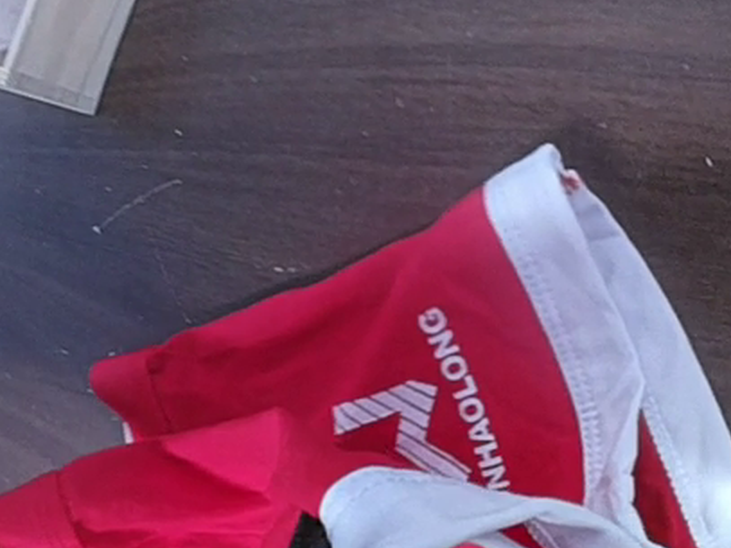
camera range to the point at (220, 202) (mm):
210
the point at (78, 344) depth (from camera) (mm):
242
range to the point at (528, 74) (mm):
162
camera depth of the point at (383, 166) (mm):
181
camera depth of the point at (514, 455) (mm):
153
